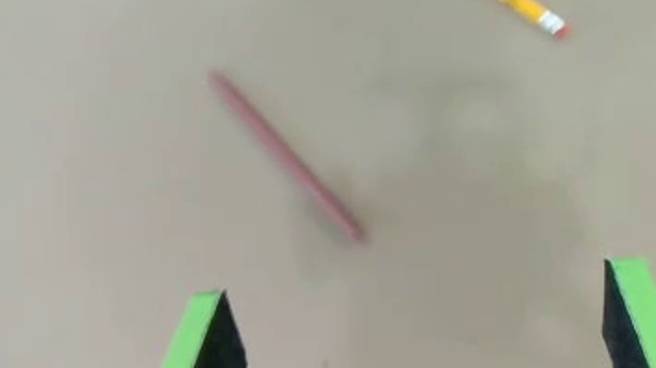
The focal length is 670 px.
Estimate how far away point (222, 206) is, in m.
0.42
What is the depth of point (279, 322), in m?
0.41
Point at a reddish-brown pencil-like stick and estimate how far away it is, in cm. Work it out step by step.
Location: (224, 85)
Edges: (211, 73), (363, 242)
Size in the image = √((363 - 211)² + (242 - 73)²) = 227 px
Physical size ≈ 14.6 cm
Depth = focal length × physical size / size in the image = 670 × 14.6 / 227 = 43.1 cm
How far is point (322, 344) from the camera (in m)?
0.41
